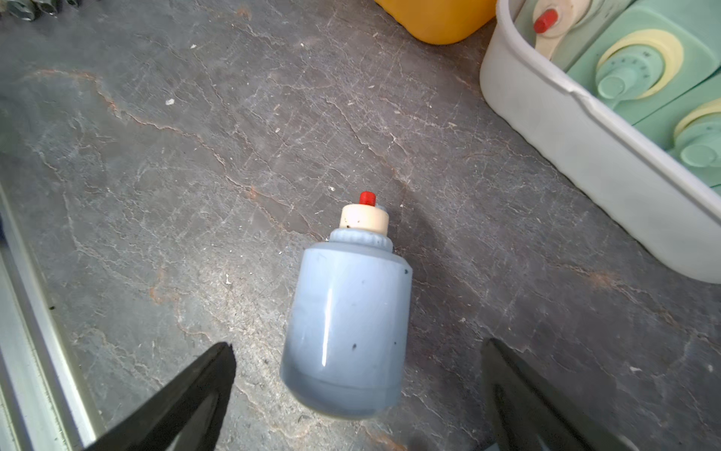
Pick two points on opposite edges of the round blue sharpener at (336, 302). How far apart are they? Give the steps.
Actual size ≈ 5.3 cm
Endpoints: (293, 297), (409, 311)
Apparent size = √((409 - 293)² + (311 - 297)²) = 117 px
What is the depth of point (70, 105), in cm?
23.7
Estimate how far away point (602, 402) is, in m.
0.17
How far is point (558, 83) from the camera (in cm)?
15.1
